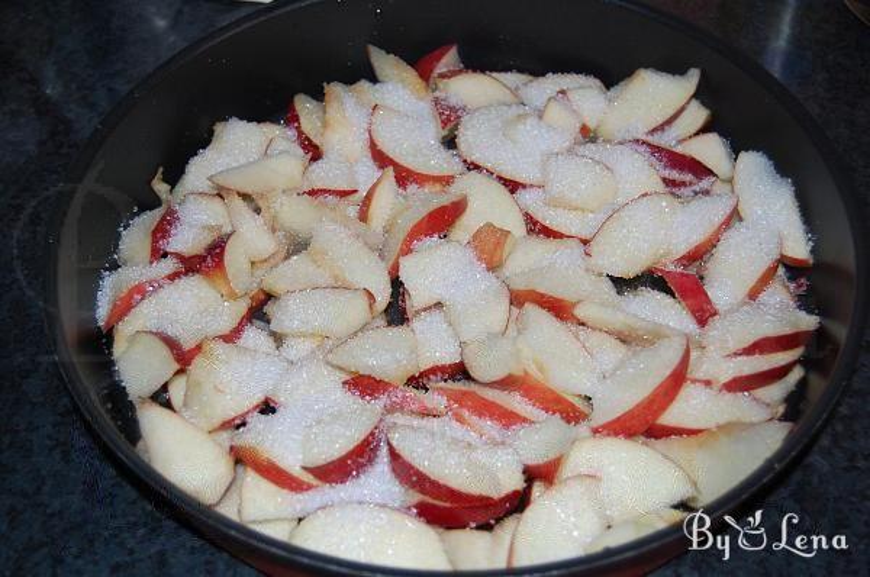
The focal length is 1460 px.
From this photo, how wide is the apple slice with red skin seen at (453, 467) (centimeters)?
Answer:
2.5cm.
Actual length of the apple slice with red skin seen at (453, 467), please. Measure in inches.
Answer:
2.1in.
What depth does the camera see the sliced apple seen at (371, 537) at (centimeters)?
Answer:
55.0cm.
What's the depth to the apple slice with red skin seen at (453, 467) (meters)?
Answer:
0.566m.
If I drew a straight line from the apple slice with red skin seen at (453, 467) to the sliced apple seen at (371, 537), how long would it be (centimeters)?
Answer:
4.3cm.
